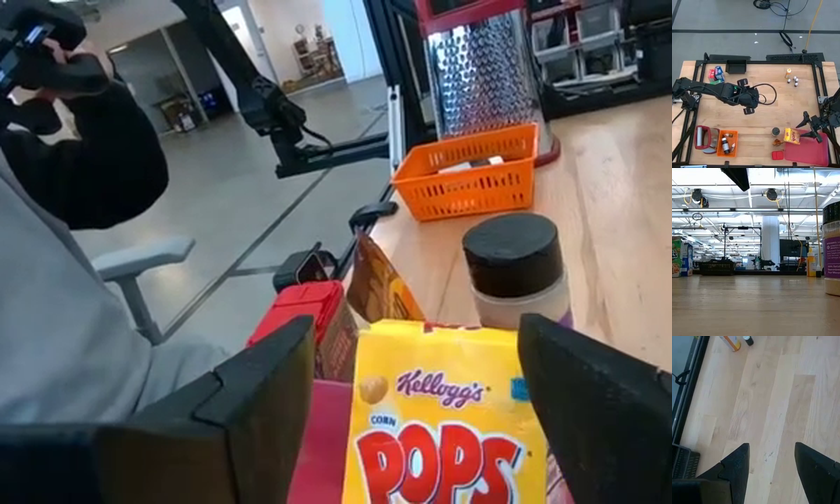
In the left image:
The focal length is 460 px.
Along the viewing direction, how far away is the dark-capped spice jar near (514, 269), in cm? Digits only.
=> 19.5
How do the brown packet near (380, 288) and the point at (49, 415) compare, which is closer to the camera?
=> brown packet near (380, 288)
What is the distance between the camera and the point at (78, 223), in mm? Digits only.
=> 812
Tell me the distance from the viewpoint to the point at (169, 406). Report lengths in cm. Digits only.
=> 6.4
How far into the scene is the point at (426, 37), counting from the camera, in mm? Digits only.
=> 516
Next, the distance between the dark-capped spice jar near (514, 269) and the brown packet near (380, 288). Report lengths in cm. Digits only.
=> 6.1
